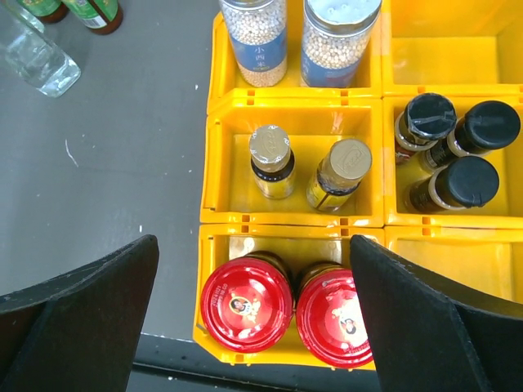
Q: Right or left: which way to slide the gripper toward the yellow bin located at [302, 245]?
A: right
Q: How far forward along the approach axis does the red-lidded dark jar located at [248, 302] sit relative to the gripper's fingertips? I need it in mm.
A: 7
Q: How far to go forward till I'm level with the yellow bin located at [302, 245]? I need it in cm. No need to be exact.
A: 11
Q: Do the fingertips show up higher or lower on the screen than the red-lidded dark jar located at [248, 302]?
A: higher
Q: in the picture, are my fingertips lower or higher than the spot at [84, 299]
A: higher
